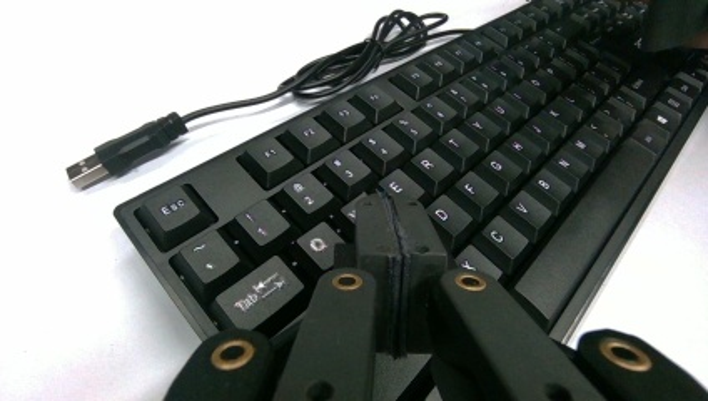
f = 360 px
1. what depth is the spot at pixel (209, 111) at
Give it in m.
The camera is 0.160 metres from the spot at pixel (209, 111).
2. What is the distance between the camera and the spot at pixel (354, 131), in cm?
It's 15.1 centimetres away.
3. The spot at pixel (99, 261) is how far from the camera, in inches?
Roughly 4.8 inches.
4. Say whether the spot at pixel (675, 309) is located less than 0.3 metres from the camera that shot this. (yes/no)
yes
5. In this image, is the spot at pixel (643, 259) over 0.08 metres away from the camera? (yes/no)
yes
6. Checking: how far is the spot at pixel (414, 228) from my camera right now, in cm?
About 8.5 centimetres.
